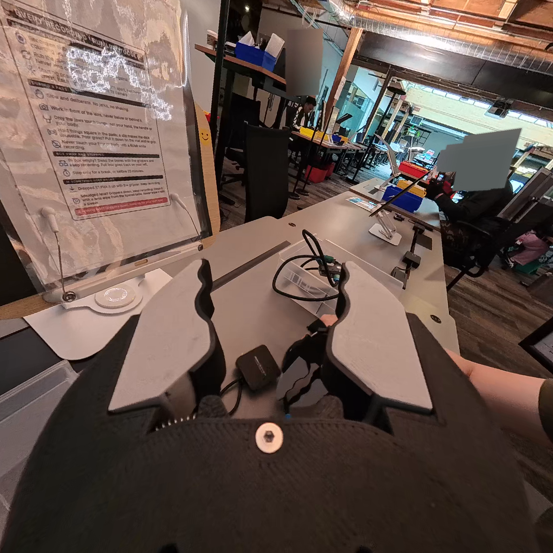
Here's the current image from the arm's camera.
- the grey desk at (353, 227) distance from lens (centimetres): 125.4
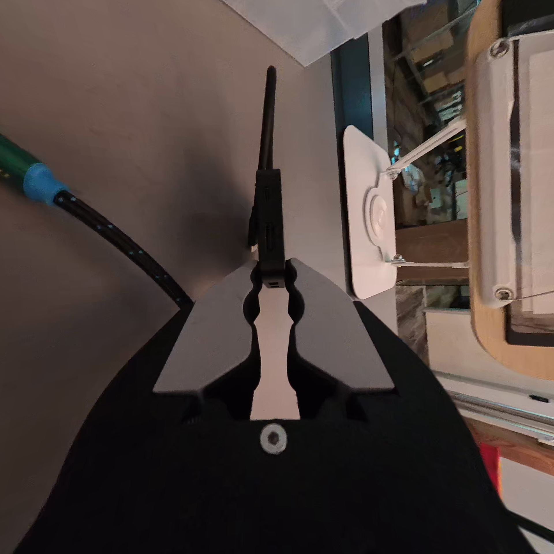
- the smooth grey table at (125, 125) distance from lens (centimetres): 12.2
